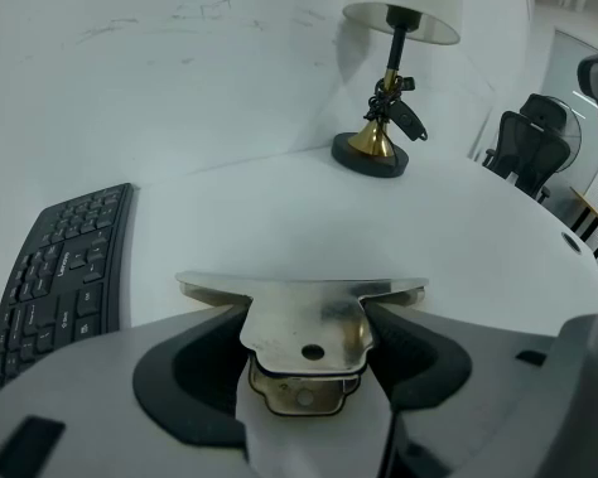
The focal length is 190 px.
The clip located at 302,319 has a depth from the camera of 8.4 cm.
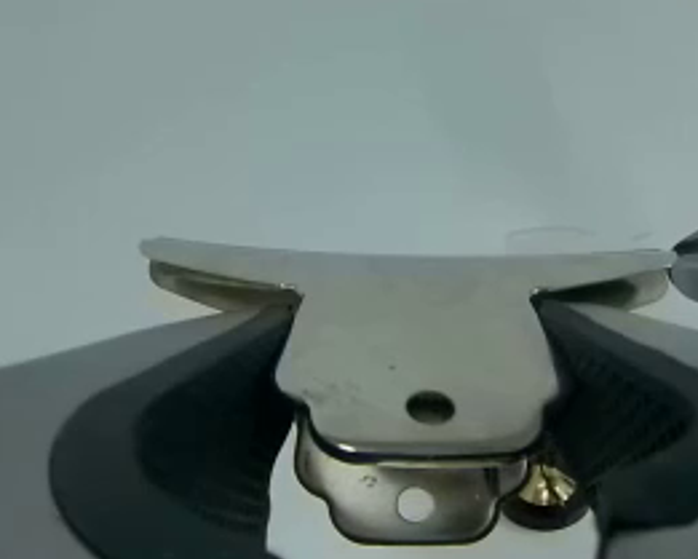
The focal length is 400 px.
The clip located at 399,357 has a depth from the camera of 8.7 cm.
